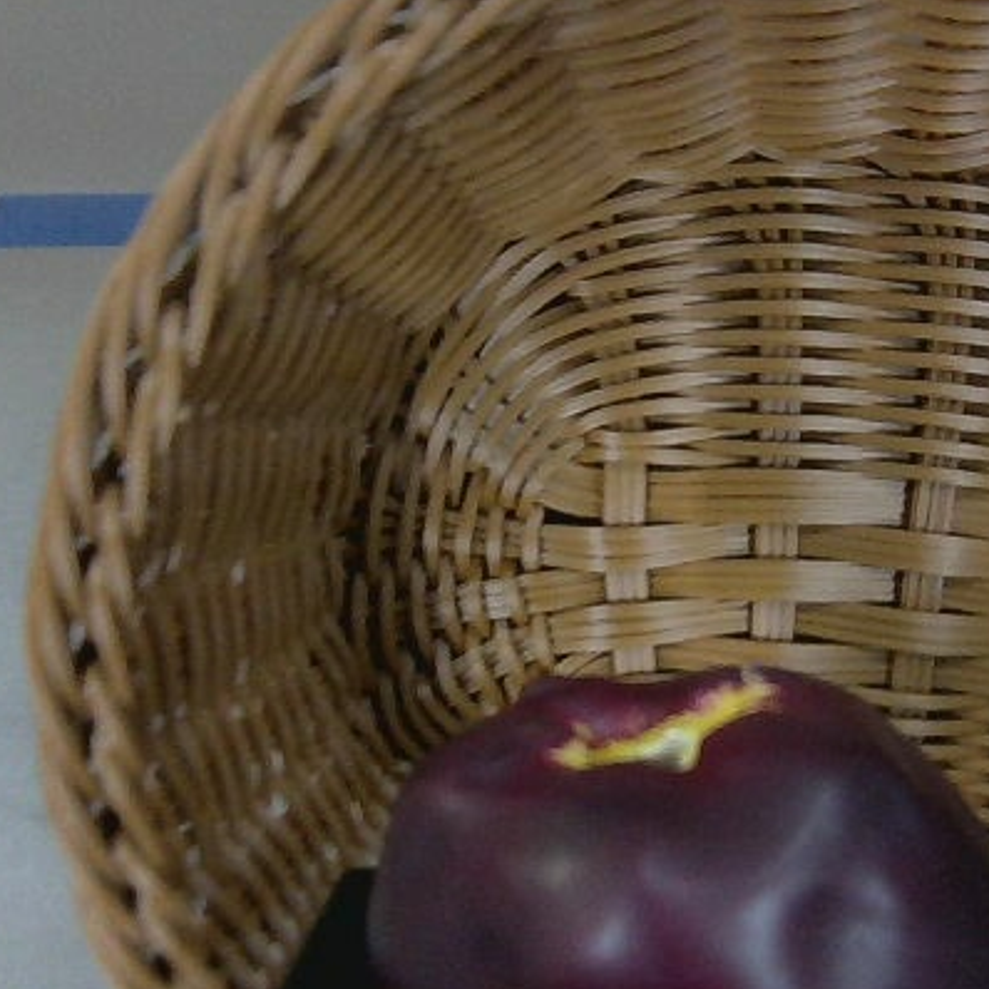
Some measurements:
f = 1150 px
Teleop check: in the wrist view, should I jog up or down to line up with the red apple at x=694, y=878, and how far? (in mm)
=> up by 21
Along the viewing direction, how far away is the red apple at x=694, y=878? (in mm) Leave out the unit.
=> 120
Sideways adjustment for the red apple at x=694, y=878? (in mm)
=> left by 3
